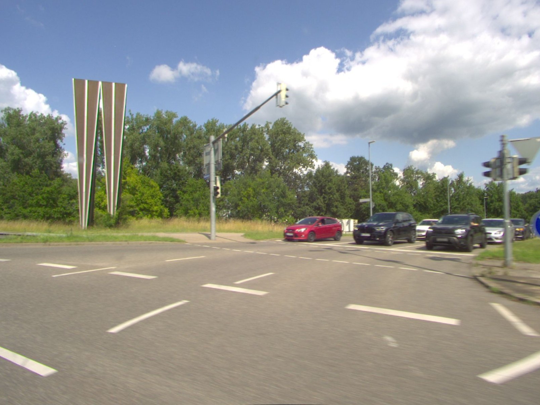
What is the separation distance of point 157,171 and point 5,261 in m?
72.5

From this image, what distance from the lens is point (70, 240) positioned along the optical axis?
14804mm

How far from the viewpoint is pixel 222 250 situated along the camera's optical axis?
13128mm

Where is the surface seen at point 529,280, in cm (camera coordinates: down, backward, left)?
(151, -637, -519)

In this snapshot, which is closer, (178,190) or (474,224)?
(474,224)

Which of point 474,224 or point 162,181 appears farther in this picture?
point 162,181

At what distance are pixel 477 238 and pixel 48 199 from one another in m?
62.8

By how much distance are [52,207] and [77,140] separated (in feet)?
127

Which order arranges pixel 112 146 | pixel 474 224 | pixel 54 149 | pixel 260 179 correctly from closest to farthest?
pixel 474 224 → pixel 112 146 → pixel 260 179 → pixel 54 149

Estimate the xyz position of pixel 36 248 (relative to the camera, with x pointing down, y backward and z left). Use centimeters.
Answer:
(171, -1312, 892)

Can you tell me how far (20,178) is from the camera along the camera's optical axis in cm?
5842

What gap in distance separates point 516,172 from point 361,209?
6206 cm

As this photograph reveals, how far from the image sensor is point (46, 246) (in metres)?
13.7

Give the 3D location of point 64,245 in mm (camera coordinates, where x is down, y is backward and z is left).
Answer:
(1732, -14060, 8462)

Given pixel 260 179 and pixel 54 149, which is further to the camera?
pixel 54 149

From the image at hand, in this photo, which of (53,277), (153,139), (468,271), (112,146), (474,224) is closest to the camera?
(53,277)

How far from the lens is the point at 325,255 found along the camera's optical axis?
12013mm

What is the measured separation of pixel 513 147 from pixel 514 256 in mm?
3812

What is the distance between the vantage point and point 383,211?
65892 mm

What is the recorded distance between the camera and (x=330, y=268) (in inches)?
347

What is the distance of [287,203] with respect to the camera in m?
64.2

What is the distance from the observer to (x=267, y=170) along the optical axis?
67.9m

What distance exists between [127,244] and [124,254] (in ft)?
12.3
